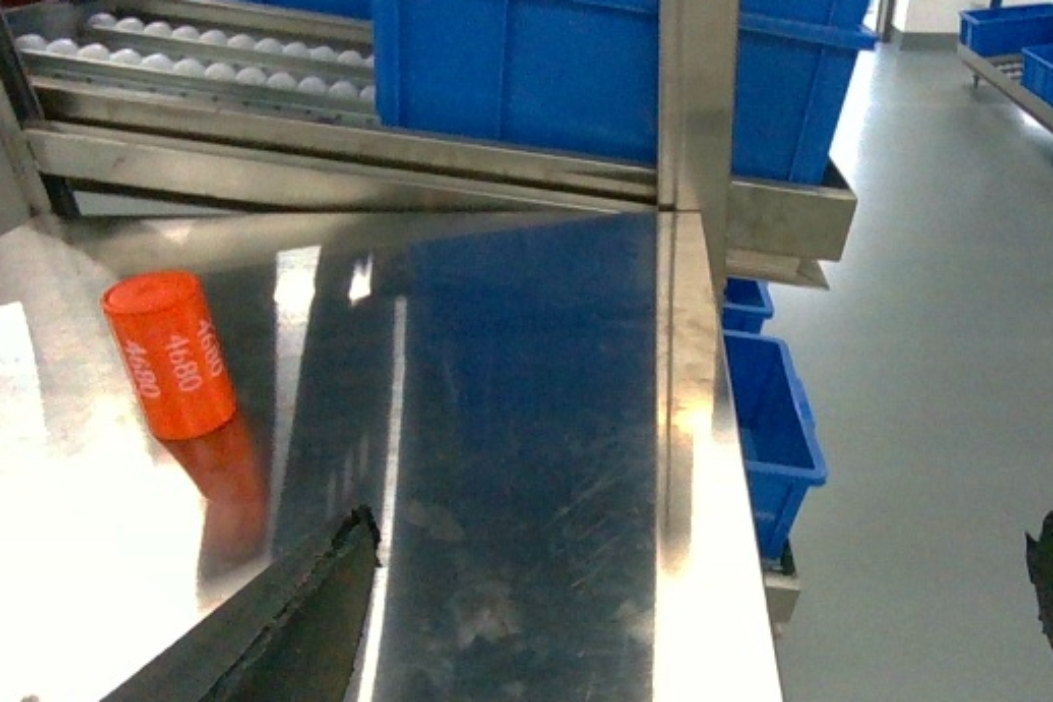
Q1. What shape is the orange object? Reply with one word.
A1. Cylinder

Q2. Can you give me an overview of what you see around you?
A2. I see a shiny metal work surface with an orange cylinder marked 4680 on its left side. Behind it is a metal rack with rows of white rollers and a large blue plastic bin. More blue bins and a grey floor are visible to the right.

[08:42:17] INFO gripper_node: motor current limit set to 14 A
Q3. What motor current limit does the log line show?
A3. The motor current limit is 14 A.

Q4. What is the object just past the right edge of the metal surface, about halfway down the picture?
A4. It is an open blue plastic bin.

Q5. At what distance from the camera does the capacitor at pixel (171, 357) appear? In millimeters, please. Answer in JSON.
A5. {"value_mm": 422}

Q6. What is the length of the capacitor at pixel (171, 357) at its widest or tallest, whichever is longer? In millimeters, please. Answer in JSON.
A6. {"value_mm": 92}

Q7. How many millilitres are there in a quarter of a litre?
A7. 250 millilitres

